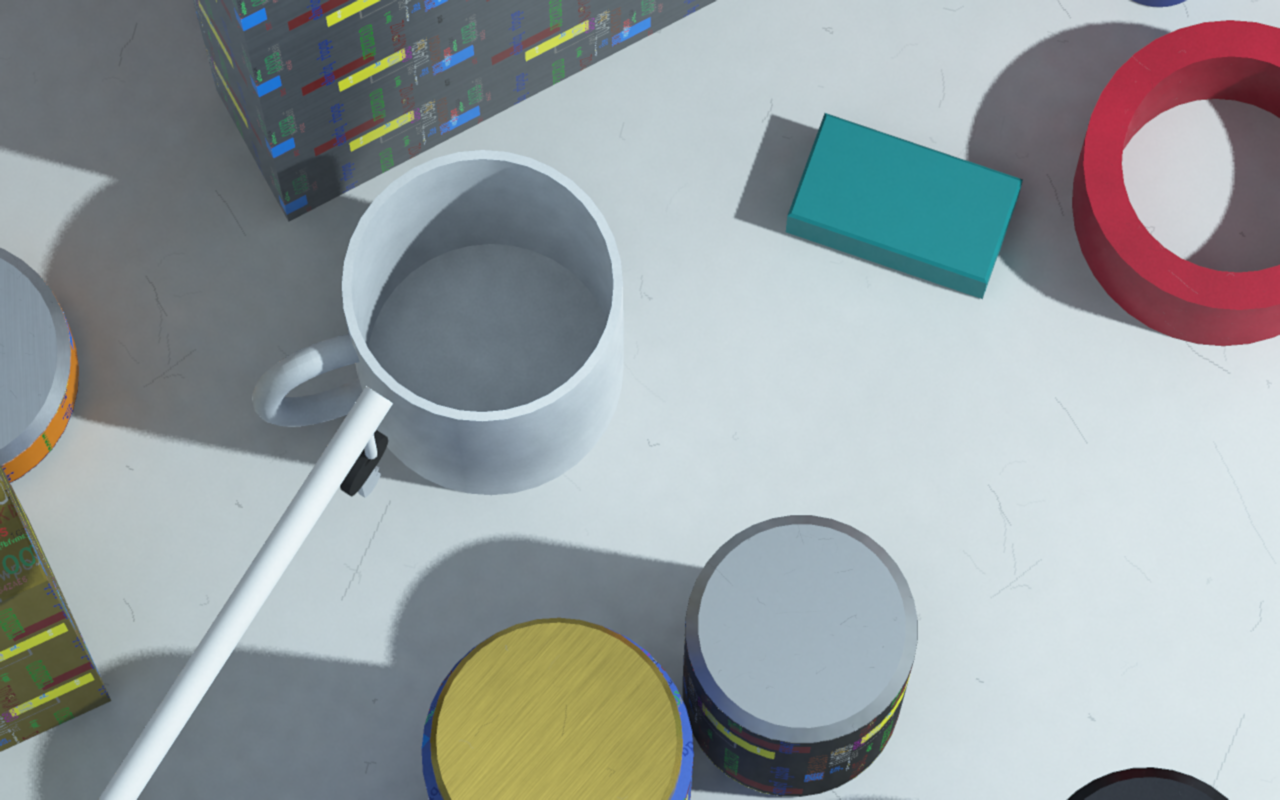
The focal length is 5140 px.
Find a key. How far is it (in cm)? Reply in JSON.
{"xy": [365, 470], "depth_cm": 152.4}
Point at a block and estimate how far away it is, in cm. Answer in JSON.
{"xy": [903, 205], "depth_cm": 175.4}
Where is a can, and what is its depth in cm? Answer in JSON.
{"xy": [797, 654], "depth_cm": 162.6}
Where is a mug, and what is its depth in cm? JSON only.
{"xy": [474, 325], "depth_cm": 176.2}
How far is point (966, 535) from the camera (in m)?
1.749
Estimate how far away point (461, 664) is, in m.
1.601
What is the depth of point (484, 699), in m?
1.597
